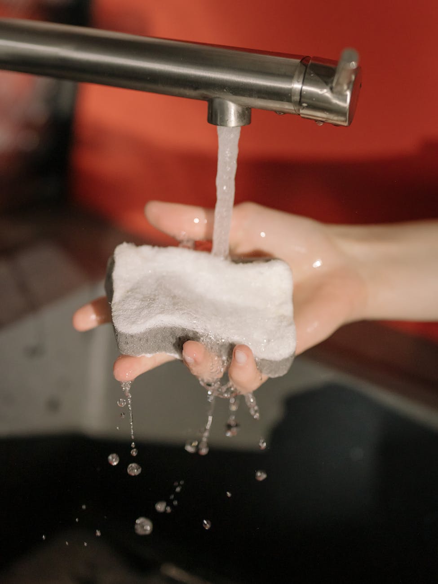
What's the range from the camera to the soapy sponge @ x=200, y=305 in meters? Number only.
0.43
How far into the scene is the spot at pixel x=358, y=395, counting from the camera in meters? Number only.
0.57
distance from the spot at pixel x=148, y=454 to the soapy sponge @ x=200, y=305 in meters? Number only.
0.17
